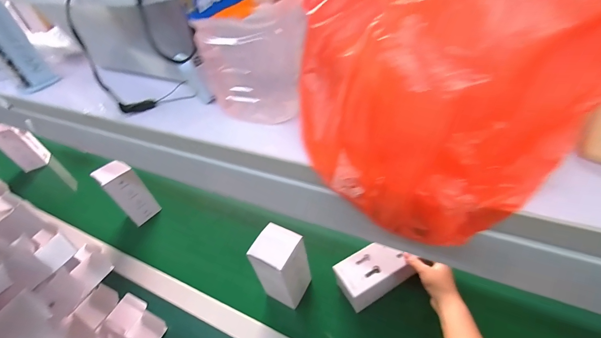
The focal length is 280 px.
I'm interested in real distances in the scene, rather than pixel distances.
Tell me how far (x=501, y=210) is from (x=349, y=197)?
0.07 meters

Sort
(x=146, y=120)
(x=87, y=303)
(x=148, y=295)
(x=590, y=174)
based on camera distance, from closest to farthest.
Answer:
(x=590, y=174) < (x=146, y=120) < (x=87, y=303) < (x=148, y=295)

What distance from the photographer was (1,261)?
0.38 meters

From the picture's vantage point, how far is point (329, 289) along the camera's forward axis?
1.897 feet

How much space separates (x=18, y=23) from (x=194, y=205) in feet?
1.79

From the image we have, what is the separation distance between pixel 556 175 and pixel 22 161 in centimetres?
143.1

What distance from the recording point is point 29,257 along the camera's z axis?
41.8cm

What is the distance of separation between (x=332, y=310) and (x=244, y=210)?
34.2 centimetres

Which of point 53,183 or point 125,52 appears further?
point 53,183

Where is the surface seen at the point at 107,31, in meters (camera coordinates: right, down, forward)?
(-0.161, -0.114, 0.233)

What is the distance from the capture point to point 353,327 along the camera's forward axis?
516 millimetres

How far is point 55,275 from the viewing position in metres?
0.44

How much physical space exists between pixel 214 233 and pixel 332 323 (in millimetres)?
392

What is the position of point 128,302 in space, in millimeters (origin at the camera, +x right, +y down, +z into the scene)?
(-378, 294, 616)

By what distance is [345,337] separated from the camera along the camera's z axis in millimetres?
512

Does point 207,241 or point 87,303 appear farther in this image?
point 207,241

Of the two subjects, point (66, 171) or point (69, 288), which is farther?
point (66, 171)

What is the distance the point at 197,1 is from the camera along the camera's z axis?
15.5cm

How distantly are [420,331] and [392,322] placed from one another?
4.7 cm

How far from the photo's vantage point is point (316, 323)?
1.780 ft

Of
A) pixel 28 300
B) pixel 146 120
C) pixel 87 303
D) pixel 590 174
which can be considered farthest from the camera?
pixel 87 303

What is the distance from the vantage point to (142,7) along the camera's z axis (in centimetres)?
17.8

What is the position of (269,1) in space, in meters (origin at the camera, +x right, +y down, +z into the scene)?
(-0.017, -0.089, 0.149)
